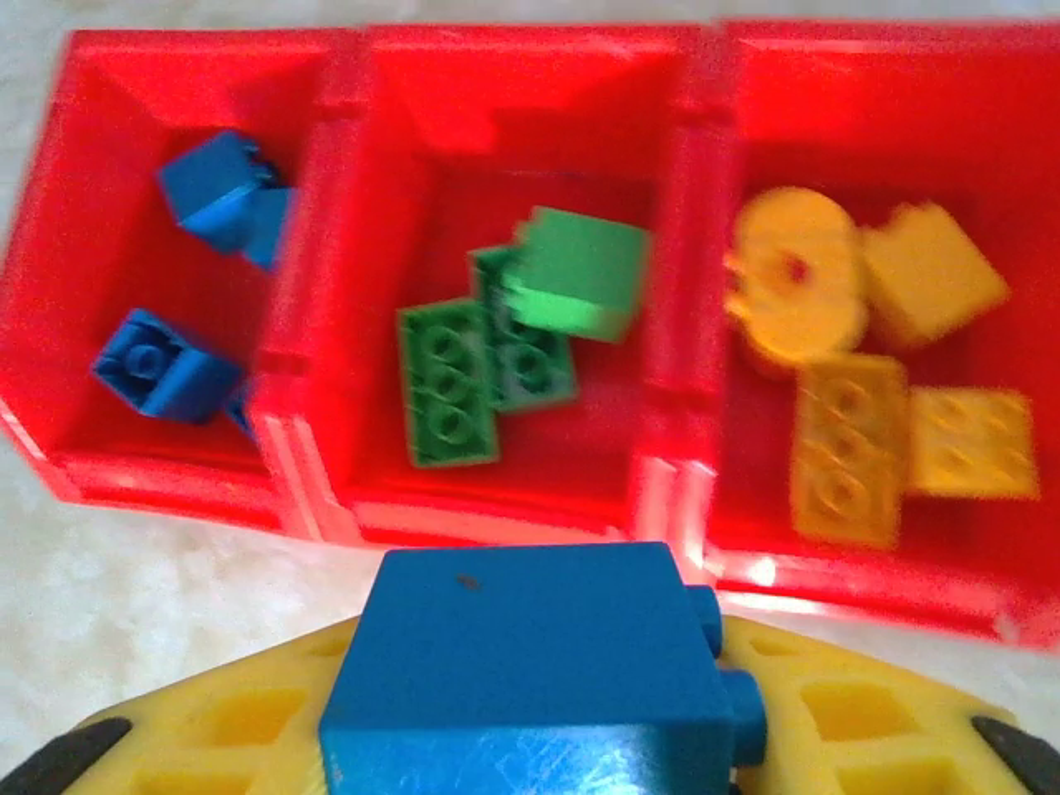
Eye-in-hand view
Rejecting the object shown higher in the frame, which of the small green brick at x=451, y=423 or the green lego at x=575, y=285 would be chosen?
=> the small green brick
If a tool must reach the small green brick at x=451, y=423 from the side facing the small blue studded plastic brick at x=168, y=376, is that right or left, from the camera's view?
=> left
If the small blue studded plastic brick at x=168, y=376 were pushed sideways toward the image's middle, would it go right or left?
=> right
